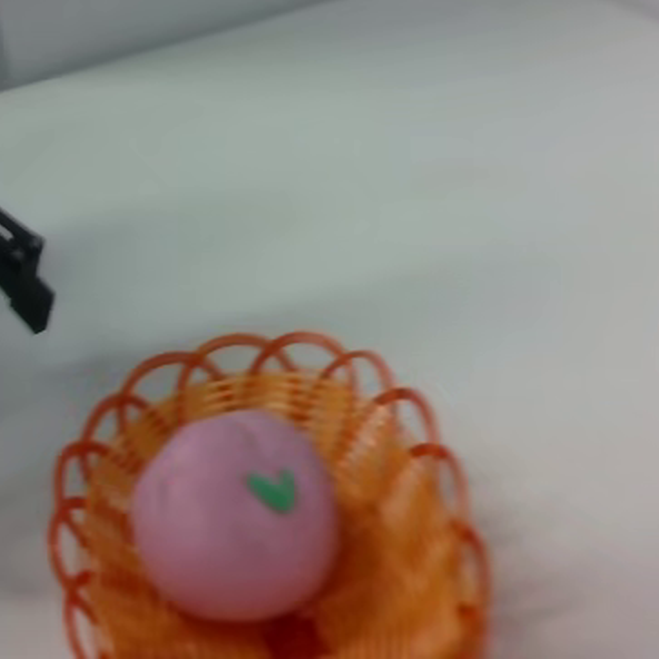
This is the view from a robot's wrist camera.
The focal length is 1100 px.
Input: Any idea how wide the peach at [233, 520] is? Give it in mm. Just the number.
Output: 60
